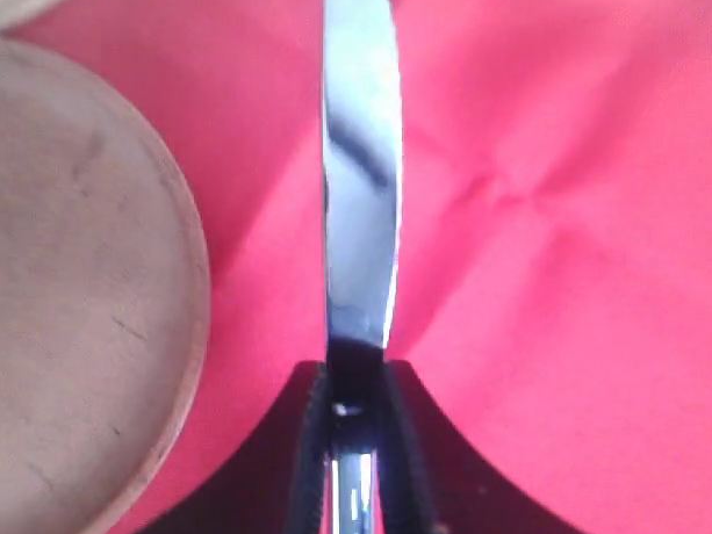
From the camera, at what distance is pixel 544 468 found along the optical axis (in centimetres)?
16.3

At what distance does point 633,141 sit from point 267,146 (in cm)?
10.6

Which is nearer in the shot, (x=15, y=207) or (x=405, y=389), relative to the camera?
(x=405, y=389)

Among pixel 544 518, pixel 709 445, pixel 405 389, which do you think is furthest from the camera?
pixel 709 445

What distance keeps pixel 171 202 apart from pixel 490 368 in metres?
0.104

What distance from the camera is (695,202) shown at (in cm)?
16.3

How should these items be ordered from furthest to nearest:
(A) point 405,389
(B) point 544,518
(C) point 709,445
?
(C) point 709,445, (A) point 405,389, (B) point 544,518

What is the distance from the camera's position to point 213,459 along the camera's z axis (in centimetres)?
16.5

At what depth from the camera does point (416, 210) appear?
16.7cm

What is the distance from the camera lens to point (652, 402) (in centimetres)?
16.3

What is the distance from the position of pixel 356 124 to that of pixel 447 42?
0.101 m

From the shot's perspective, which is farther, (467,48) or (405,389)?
(467,48)

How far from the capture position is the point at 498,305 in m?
0.165

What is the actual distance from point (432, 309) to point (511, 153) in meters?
0.051

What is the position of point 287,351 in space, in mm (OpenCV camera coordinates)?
(-20, 24, 166)

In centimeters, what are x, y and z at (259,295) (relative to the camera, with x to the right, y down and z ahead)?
(-2.8, 0.8, 16.7)

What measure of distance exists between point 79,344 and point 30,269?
2.7 cm

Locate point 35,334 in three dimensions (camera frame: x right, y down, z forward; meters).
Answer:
(-0.092, 0.019, 0.166)

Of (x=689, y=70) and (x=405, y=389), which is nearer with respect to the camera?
(x=405, y=389)

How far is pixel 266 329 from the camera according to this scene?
0.167m

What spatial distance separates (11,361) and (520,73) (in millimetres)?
169

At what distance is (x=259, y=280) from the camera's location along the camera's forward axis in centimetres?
16.8

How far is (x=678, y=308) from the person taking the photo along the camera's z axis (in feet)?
0.537
